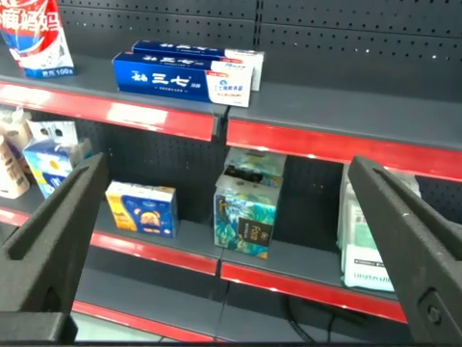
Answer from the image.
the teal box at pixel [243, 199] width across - 0.129 m
